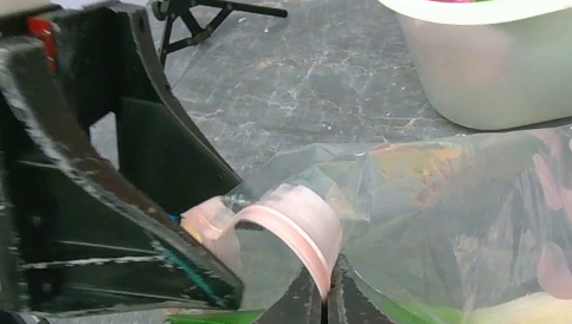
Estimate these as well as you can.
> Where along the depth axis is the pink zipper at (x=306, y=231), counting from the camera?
12.3 cm.
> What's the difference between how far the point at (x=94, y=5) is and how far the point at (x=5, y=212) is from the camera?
5.9 cm.
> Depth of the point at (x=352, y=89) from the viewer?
49.9 cm.
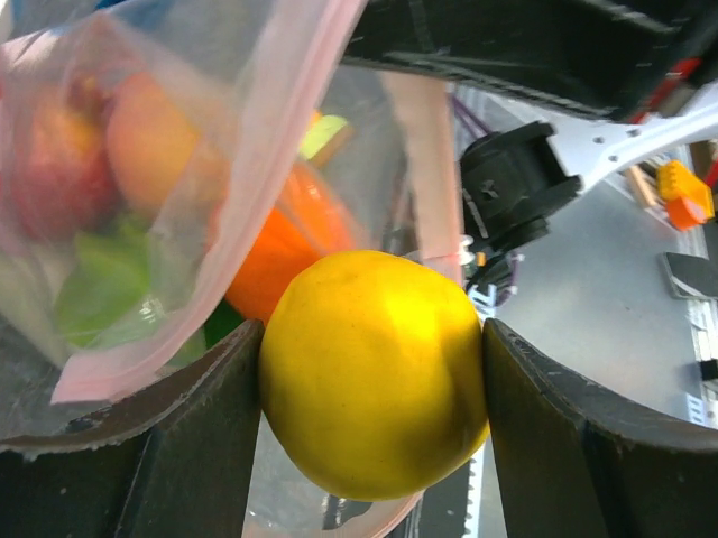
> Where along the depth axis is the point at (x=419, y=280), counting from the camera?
13.1 cm.
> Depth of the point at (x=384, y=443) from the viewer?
11.8 cm.
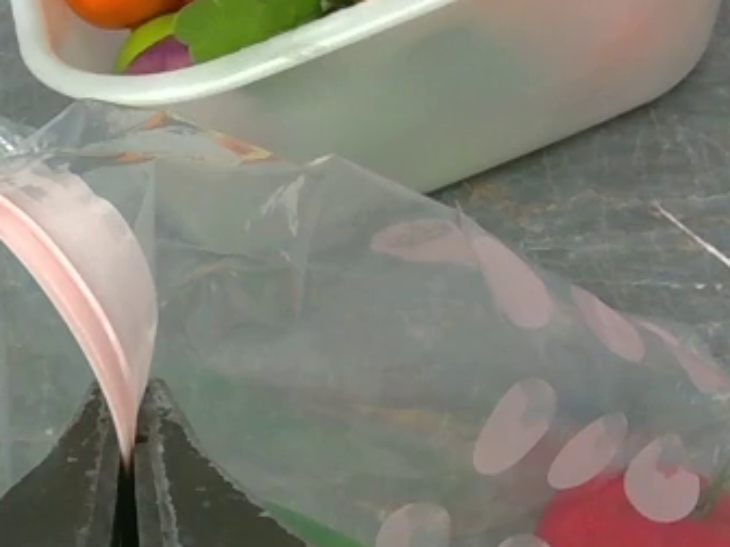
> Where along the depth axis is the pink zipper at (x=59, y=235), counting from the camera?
12.9 cm.
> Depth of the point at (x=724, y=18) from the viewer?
54.3 cm.
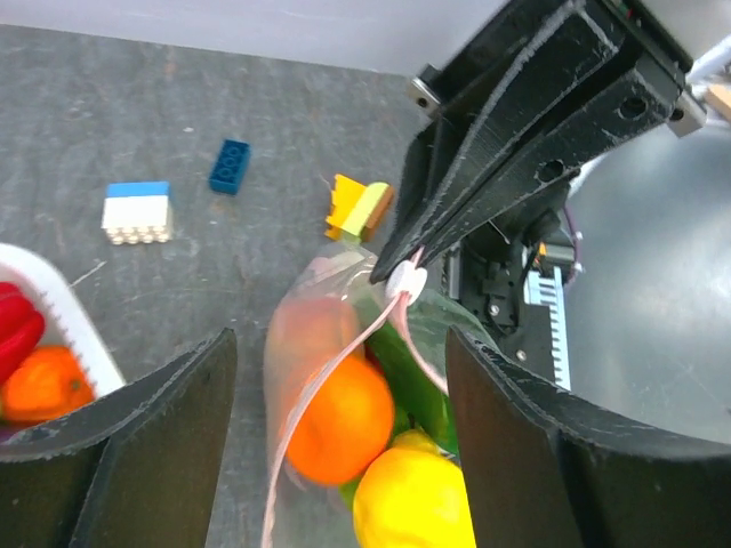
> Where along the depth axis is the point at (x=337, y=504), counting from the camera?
44.2 cm.
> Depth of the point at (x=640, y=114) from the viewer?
16.6 cm.
